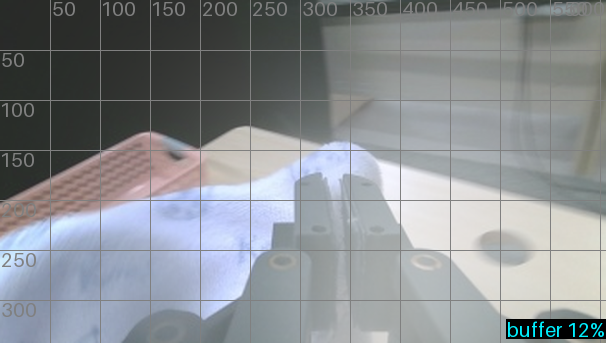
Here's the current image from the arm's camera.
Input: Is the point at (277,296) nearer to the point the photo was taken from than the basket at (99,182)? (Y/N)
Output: Y
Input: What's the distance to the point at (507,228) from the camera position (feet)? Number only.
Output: 1.2
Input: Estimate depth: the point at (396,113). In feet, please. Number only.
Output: 6.7
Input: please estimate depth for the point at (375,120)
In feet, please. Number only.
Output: 6.7
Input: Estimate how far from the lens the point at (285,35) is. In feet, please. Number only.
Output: 4.5
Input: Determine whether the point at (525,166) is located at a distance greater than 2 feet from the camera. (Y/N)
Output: Y
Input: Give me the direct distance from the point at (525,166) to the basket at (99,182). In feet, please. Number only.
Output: 4.9
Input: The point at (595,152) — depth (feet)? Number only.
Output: 4.2
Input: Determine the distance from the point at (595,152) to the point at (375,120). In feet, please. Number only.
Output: 3.3
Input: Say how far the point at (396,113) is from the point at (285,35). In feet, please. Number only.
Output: 3.0
